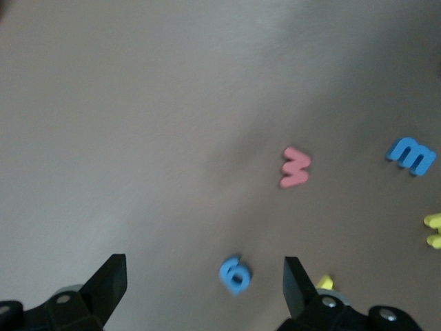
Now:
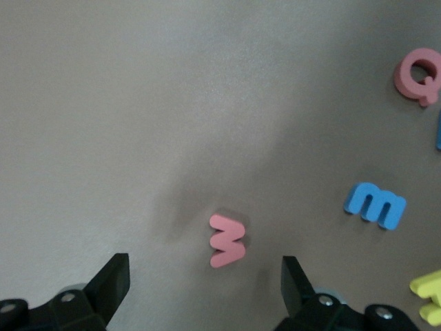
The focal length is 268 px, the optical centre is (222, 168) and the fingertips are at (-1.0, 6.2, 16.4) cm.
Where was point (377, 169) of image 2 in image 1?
[417, 128]
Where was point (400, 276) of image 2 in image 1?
[418, 212]
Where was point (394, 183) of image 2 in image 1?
[429, 140]
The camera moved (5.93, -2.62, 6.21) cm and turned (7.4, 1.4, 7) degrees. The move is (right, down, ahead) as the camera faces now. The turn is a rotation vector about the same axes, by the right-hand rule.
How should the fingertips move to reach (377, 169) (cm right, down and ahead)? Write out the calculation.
In image 1: (417, 128)
Lens distortion: small
Corrected for the turn = (417, 128) rotated by (-7.4, -1.4, -7) degrees = (400, 141)
Shift in y = 141 - 169 = -28 px
Pixels from centre = 141 - 168 = -27 px
Depth = (focal length · move down - pixels from centre · move ahead) / shift = (268 · (-2.62) - (-27) · 6.21) / (-28) = (-702.16 - (-167.67)) / (-28) = -534.49 / (-28) = 19.1 cm
Right of the camera = (x - centre x) · depth / focal length = (377 - 222) · 19.1 / 268 = 11.0 cm
Down from the camera = (y - centre y) · depth / focal length = (169 - 168) · 19.1 / 268 = 0.1 cm
From the fingertips = (right, down, depth) - fingertips = (11.0, 0.1, 19.1) - (-1.0, 6.2, 16.4) = (12.0, -6.1, 2.7) cm
Would the fingertips close on that exact spot? no
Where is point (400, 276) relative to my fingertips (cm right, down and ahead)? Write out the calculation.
In image 1: (418, 212)
Lens distortion: small
Corrected for the turn = (418, 212) rotated by (-7.4, -1.4, -7) degrees = (419, 223)
Shift in y = 223 - 276 = -53 px
Pixels from centre = 223 - 168 = 55 px
Depth = (focal length · move down - pixels from centre · move ahead) / shift = (268 · (-2.62) - 55 · 6.21) / (-53) = (-702.16 - 341.55) / (-53) = -1043.71 / (-53) = 19.7 cm
Right of the camera = (x - centre x) · depth / focal length = (400 - 222) · 19.7 / 268 = 13.1 cm
Down from the camera = (y - centre y) · depth / focal length = (276 - 168) · 19.7 / 268 = 7.9 cm
From the fingertips = (right, down, depth) - fingertips = (13.1, 7.9, 19.7) - (-1.0, 6.2, 16.4) = (14.1, 1.7, 3.3) cm
Would the fingertips close on that exact spot? no
